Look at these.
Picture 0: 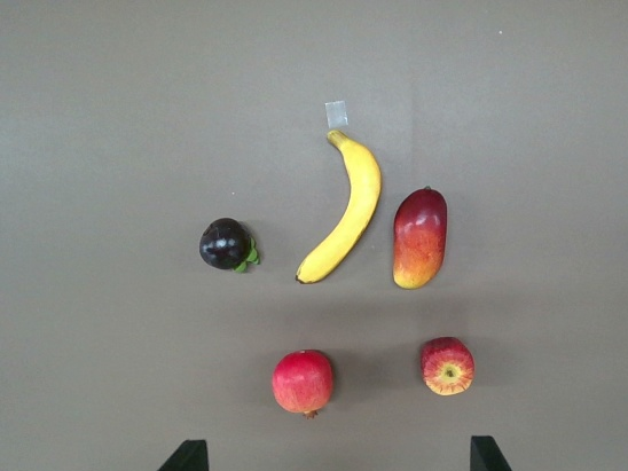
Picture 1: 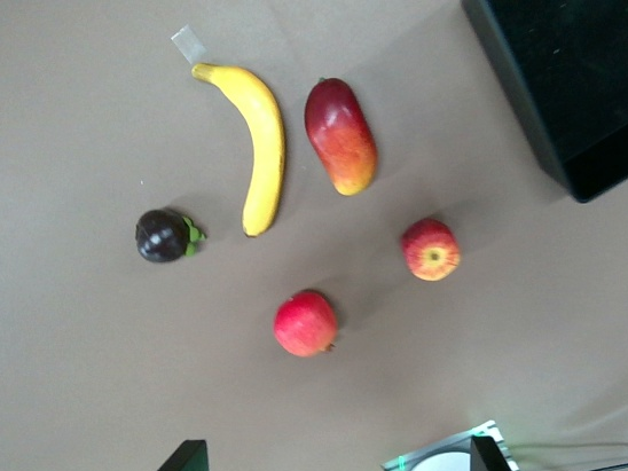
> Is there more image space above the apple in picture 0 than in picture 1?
Yes.
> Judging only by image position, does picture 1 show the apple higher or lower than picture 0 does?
Higher.
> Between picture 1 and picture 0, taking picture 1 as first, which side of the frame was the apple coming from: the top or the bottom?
The top.
